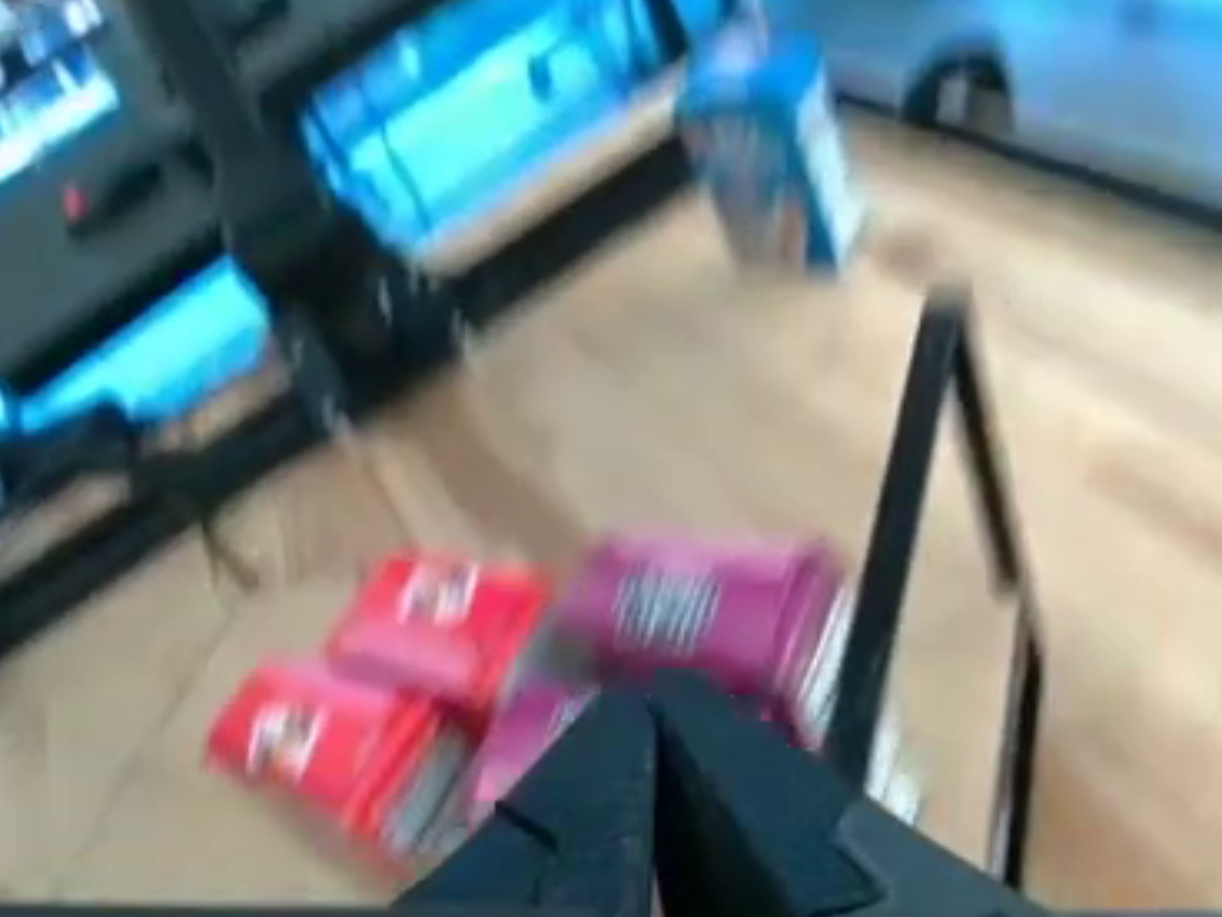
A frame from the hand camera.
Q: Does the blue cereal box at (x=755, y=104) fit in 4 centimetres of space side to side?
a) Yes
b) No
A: b
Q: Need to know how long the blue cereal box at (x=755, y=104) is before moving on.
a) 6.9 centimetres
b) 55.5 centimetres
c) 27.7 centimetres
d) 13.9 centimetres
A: d
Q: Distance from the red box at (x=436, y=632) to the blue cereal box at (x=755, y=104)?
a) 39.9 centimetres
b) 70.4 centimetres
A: a
